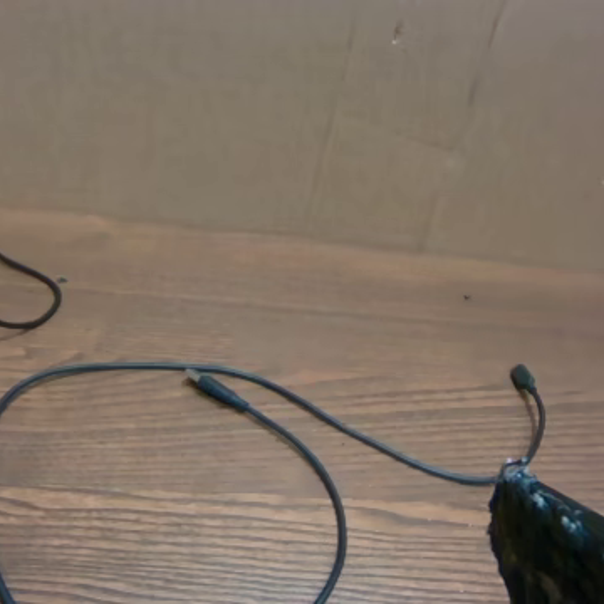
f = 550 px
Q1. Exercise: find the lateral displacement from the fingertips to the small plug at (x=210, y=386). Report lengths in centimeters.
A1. 1.8 cm to the left

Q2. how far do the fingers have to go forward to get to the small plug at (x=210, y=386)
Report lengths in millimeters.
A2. 238 mm

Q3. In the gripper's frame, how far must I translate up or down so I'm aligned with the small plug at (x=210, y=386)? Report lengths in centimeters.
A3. 14.3 cm down

